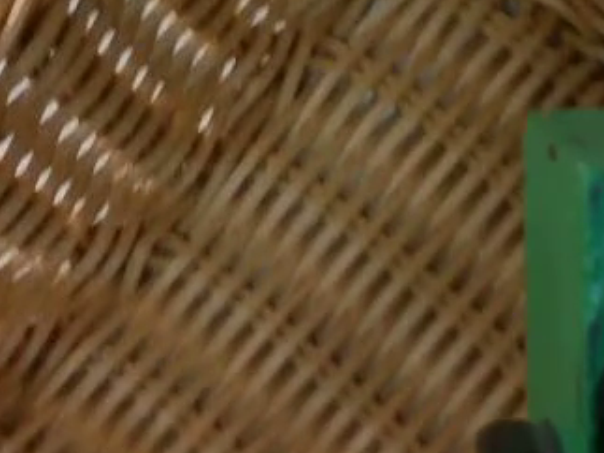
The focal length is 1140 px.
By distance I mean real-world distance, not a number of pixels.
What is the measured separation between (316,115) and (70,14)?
0.178ft

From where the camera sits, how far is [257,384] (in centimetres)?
21.0

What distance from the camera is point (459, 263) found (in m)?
0.206

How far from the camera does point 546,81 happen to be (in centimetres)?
20.8

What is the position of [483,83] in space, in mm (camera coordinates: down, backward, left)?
(-27, -210, -34)

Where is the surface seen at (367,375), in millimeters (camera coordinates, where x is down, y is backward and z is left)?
(27, -209, -12)

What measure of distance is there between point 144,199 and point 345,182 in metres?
0.037

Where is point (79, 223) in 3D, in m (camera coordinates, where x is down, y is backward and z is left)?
(-0.001, -0.206, 0.040)

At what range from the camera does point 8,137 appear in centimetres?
18.8

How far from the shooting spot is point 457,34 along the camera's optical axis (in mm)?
212

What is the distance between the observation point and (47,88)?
185mm

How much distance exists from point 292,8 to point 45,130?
0.170ft

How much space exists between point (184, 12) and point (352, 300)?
6.0 centimetres

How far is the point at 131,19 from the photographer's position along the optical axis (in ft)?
0.625

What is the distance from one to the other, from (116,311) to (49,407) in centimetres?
2.1

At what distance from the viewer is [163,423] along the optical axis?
211 mm

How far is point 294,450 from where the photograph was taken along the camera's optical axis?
20.6 cm

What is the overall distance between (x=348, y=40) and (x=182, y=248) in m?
0.051
